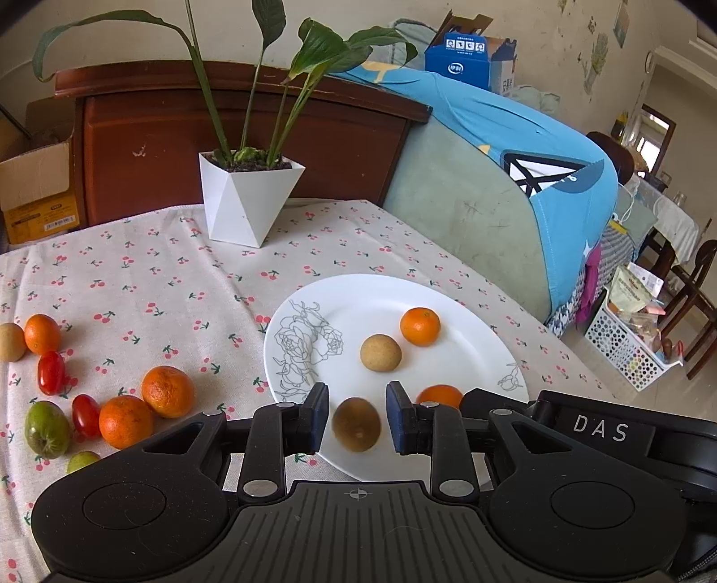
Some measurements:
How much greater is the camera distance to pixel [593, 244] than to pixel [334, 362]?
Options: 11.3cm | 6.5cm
11.3cm
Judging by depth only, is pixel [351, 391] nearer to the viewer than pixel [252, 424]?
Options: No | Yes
No
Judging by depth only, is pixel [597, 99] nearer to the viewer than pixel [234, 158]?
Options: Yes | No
No
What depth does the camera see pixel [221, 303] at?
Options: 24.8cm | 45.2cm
24.8cm
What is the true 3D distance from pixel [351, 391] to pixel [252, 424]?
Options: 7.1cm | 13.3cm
13.3cm
